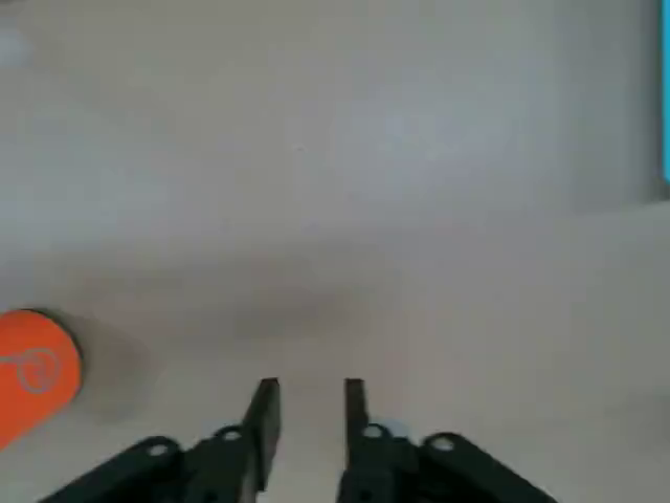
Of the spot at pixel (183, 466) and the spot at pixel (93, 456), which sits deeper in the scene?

the spot at pixel (93, 456)

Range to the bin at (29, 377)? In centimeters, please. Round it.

56cm

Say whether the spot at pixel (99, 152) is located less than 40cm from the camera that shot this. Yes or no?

no

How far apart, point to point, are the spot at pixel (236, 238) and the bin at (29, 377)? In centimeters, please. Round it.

34cm

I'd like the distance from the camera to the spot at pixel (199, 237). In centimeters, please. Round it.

62cm

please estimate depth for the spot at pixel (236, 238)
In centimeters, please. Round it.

61cm

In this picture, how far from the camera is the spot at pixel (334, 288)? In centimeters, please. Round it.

62cm

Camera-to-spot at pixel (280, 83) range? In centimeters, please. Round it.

57cm

